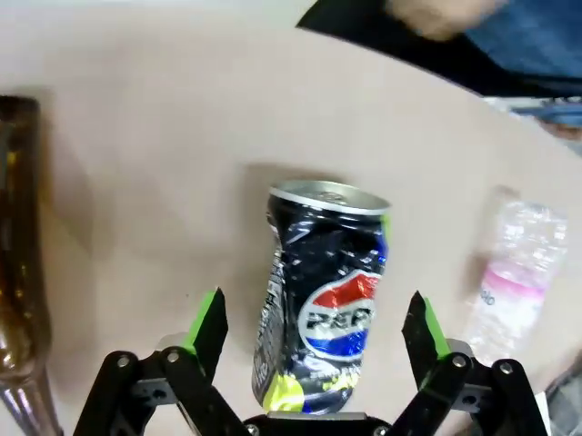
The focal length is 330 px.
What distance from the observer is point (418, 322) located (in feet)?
0.41

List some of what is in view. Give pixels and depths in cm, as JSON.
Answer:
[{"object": "can", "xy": [324, 294], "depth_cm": 12.6}]

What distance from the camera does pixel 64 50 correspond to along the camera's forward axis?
0.11m

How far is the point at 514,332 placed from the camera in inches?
7.38

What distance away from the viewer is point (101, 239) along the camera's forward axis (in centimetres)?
13.6

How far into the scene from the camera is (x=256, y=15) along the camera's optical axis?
13.0cm

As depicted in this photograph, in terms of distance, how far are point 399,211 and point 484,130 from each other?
8.5 centimetres

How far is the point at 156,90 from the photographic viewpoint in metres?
0.13

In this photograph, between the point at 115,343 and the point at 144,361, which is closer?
the point at 144,361

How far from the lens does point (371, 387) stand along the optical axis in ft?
0.71

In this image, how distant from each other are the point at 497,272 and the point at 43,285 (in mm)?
276

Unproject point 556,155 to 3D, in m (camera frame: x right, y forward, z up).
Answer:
(0.232, 0.218, 0.059)

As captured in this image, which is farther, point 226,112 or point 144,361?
point 226,112

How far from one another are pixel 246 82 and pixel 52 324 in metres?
0.16

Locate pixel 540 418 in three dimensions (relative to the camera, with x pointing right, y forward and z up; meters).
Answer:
(0.070, 0.061, -0.055)

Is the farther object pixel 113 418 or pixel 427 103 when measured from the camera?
pixel 427 103

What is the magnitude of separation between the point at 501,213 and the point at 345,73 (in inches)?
6.16

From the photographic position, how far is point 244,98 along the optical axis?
0.14 meters
